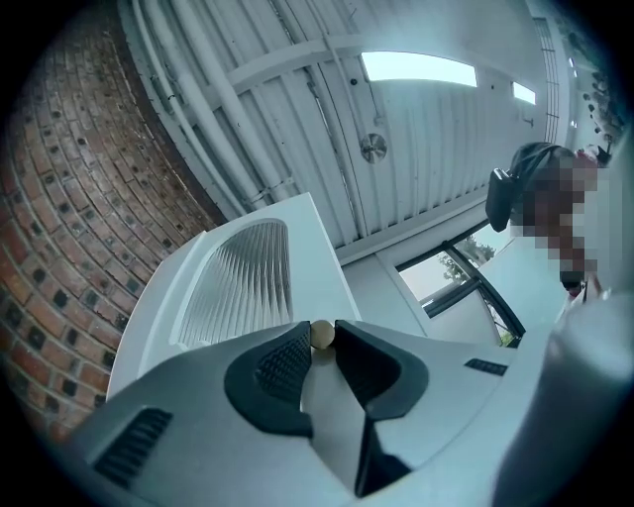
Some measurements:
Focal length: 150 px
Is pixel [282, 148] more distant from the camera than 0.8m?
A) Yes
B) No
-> A)
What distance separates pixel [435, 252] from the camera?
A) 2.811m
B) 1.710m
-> B)
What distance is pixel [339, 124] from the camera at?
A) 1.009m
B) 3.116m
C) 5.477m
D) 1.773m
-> A)
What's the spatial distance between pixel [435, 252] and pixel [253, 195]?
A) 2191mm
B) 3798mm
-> A)
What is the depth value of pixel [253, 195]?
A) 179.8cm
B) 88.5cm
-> B)
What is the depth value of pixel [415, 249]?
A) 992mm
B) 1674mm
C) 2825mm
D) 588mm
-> B)
